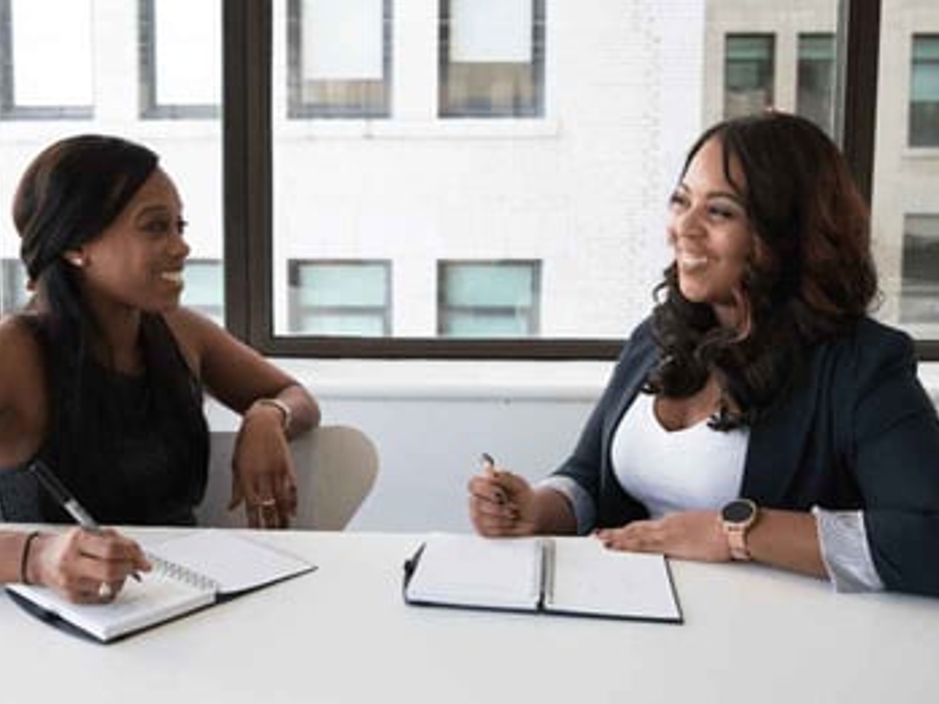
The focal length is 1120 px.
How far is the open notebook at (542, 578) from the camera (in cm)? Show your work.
Edge pixels: (405, 564), (675, 583)
Real span ≈ 32.4 cm
Span in pixels = √((675 − 405)² + (583 − 564)²) = 271 px
Distance from the camera = focal length × real span / span in pixels = 1120 × 32.4 / 271 = 133.9 cm
